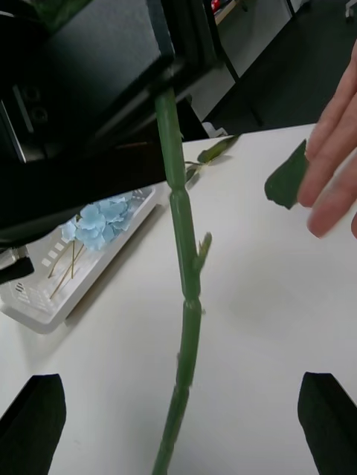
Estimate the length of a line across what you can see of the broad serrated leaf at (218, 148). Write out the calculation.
True span ≈ 9.1 cm
Edges: (198, 161), (237, 138)
Apparent span = √((237 − 198)² + (161 − 138)²) = 45 px
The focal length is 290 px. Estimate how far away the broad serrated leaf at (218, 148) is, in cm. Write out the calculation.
Depth = focal length × true span / apparent span = 290 × 9.1 / 45 = 58.6 cm
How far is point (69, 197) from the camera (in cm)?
10.0
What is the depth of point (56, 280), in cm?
68.1
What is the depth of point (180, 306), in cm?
39.8
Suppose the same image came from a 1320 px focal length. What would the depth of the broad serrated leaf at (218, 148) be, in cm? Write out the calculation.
Depth = focal length × true span / apparent span = 1320 × 9.1 / 45 = 266.9 cm
